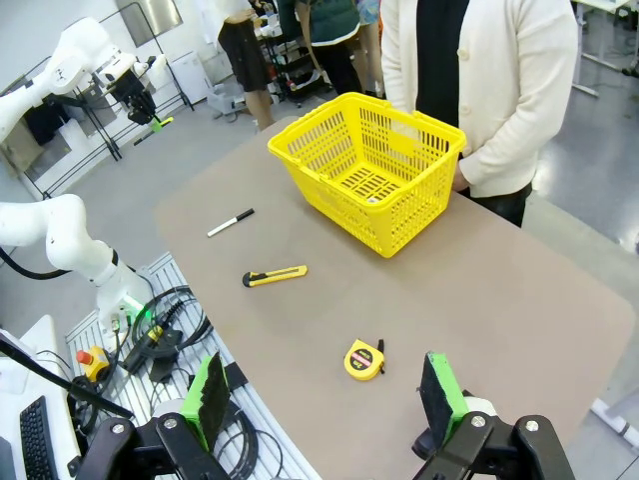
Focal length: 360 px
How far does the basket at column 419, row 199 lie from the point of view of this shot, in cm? It's 63 centimetres away.
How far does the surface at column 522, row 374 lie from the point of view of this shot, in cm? It's 50 centimetres away.
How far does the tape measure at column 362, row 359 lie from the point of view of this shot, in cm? It's 58 centimetres away.
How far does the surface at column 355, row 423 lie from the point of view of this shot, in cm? It's 53 centimetres away.
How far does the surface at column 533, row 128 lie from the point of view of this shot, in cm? It's 59 centimetres away.
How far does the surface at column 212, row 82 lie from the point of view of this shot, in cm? It's 395 centimetres away.
